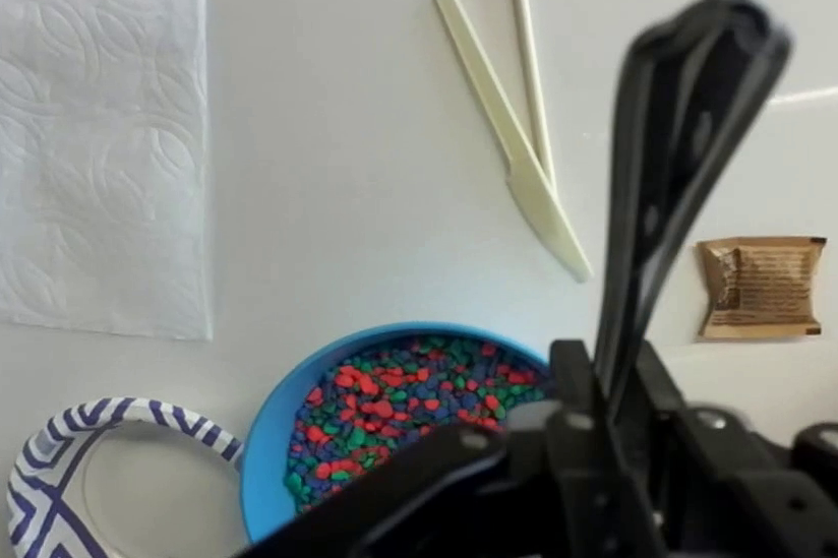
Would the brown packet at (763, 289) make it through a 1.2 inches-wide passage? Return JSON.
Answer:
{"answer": false}
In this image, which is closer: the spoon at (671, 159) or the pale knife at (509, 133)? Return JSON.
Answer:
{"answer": "spoon"}
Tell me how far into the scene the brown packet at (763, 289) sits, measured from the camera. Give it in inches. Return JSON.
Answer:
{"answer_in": 14.0}
